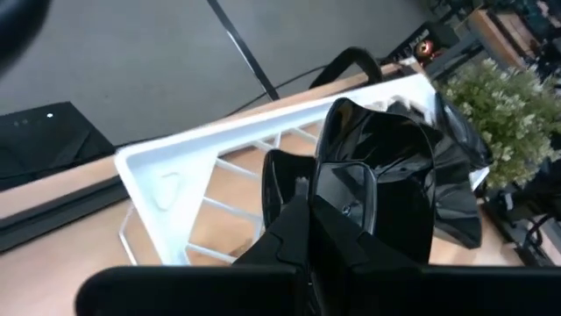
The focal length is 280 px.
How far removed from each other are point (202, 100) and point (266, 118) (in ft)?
4.261

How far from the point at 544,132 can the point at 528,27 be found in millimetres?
2141

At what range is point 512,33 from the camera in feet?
5.295

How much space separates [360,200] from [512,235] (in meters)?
0.634

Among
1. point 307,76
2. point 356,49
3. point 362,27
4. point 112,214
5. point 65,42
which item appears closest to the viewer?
point 112,214

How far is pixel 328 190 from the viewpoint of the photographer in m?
0.125

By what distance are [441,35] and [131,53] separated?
211.4cm

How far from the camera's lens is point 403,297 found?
39mm

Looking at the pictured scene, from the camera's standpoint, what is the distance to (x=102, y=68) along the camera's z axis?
3.952 ft

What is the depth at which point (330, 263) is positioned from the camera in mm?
74

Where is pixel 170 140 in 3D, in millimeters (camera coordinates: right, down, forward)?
(-57, -10, 144)

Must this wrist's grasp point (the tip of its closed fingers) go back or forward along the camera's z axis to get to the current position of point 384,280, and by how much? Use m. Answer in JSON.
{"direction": "back", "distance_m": 0.065}

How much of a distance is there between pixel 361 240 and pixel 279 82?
1.729 metres

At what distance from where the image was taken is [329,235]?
2.90 inches

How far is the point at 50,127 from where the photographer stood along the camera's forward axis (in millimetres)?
568

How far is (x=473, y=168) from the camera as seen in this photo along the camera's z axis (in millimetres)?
285

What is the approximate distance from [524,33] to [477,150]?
2.137m

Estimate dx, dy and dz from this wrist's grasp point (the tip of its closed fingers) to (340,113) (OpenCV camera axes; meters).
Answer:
(0.017, -0.041, 0.021)

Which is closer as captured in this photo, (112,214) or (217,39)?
(112,214)

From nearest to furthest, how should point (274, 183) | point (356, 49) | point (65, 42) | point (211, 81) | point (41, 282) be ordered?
1. point (274, 183)
2. point (41, 282)
3. point (356, 49)
4. point (65, 42)
5. point (211, 81)

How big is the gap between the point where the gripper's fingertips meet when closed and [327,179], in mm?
22

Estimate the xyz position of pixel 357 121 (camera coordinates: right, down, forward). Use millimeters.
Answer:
(35, -18, 134)

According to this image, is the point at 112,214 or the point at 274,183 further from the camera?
the point at 112,214

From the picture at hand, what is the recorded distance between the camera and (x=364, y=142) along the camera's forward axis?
0.135 m

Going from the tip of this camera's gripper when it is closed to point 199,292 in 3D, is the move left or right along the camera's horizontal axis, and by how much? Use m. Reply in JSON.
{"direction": "left", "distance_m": 0.021}

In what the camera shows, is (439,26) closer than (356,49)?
No

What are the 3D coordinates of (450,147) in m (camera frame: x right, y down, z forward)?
(0.138, -0.011, 0.230)
